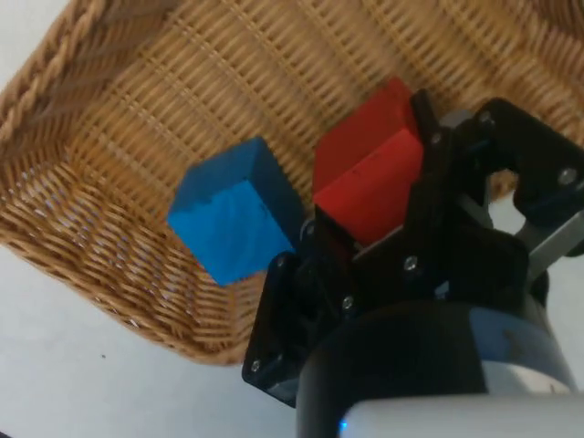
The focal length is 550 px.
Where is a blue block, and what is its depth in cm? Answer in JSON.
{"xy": [235, 213], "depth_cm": 26.3}
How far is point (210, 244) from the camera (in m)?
0.274
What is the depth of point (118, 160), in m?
0.315
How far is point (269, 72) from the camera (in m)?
0.281
